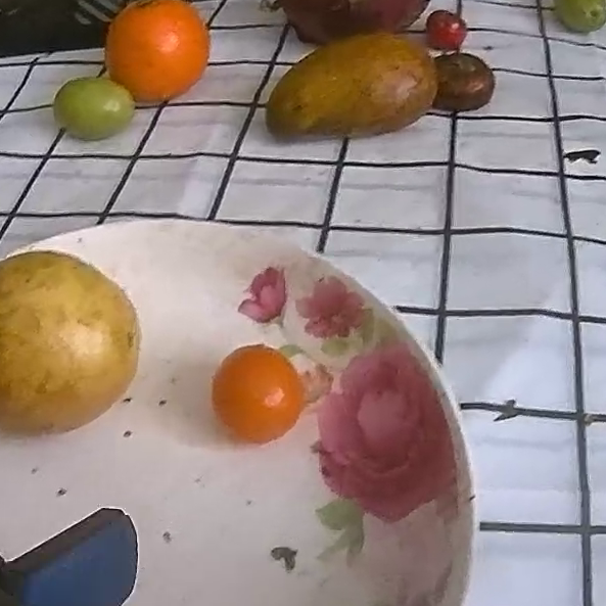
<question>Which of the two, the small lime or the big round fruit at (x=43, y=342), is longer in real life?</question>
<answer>the big round fruit</answer>
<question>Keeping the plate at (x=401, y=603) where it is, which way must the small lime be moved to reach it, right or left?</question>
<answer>right</answer>
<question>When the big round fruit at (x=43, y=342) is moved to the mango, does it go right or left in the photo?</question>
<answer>right</answer>
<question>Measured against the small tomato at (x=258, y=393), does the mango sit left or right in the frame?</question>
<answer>right</answer>
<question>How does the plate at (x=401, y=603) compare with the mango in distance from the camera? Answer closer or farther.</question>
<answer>closer</answer>
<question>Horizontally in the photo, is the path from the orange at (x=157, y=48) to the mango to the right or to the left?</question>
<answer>right</answer>
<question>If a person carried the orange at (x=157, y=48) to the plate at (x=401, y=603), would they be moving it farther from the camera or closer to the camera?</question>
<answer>closer</answer>
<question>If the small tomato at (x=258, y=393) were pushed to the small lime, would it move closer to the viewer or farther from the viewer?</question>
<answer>farther</answer>
